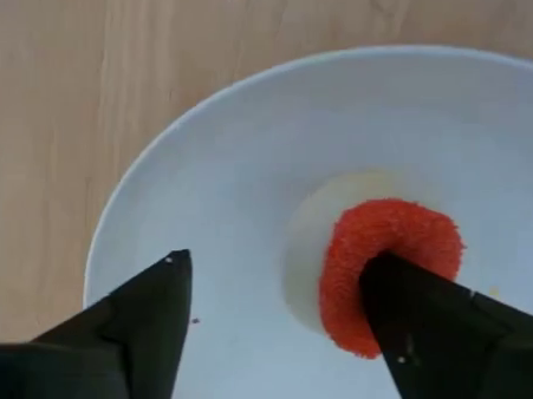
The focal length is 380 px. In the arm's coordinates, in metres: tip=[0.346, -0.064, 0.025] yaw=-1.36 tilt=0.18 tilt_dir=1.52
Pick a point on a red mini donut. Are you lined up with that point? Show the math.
Red mini donut: at (356, 248)
Spot straight below the gripper: (278, 225)
Offset right in the picture: about 0.022 m
Offset up in the picture: about 0.008 m, ignoring height (the point only appears below the landing spot because of the viewpoint)
Picture right, in the arm's axes = (cos(yaw), sin(yaw)) = (cos(-1.36), sin(-1.36)) = (0.209, -0.978)
Picture up, in the arm's axes = (-sin(yaw), cos(yaw)) = (0.978, 0.209)
Move = offset right * picture right + offset up * picture up = 0.022 * (0.209, -0.978) + 0.008 * (0.978, 0.209) = (0.012, -0.020) m
New position = tip + move = (0.346, -0.064) + (0.012, -0.020) = (0.358, -0.084) m
Distance to move = sqrt(0.012^2 + (-0.020)^2) = 0.023 m
Lined up (within 0.02 m)? 0.023 >= 0.02, so no
